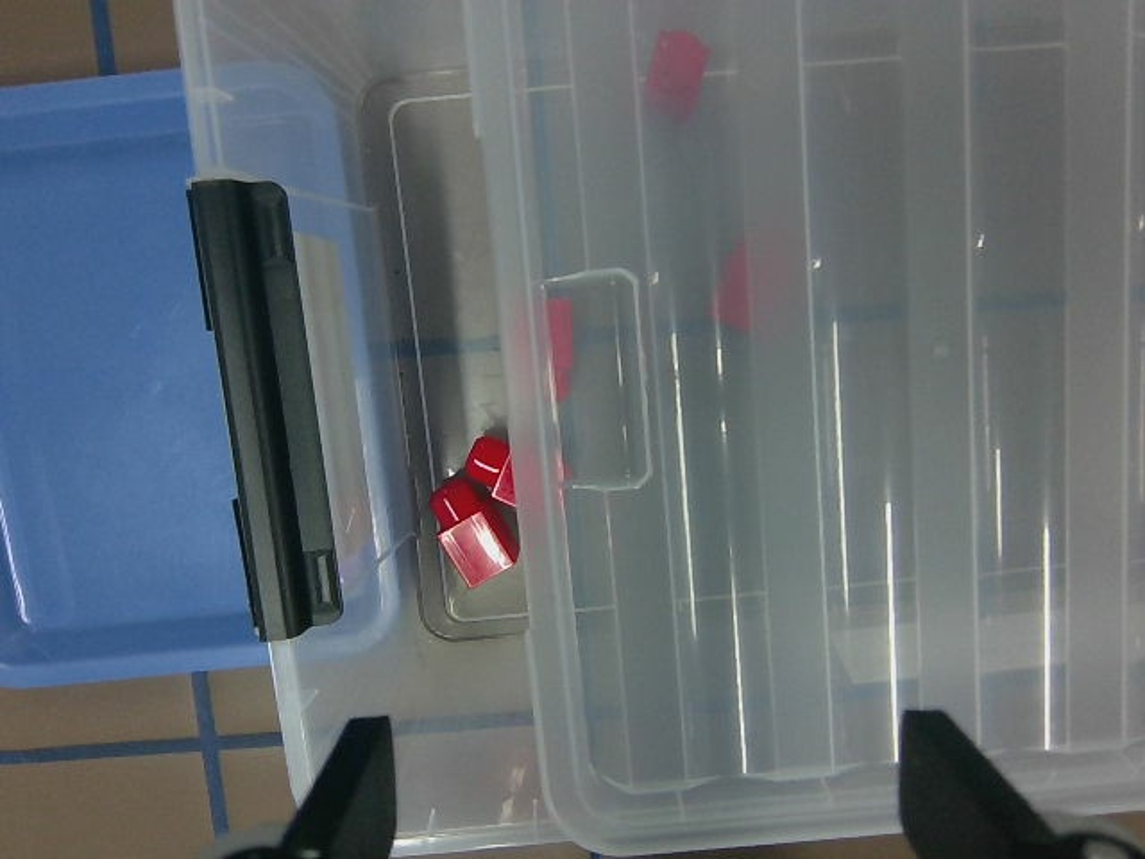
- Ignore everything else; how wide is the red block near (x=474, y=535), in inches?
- 1.4 in
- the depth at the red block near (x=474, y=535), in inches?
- 18.5 in
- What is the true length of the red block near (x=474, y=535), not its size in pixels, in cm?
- 5.9 cm
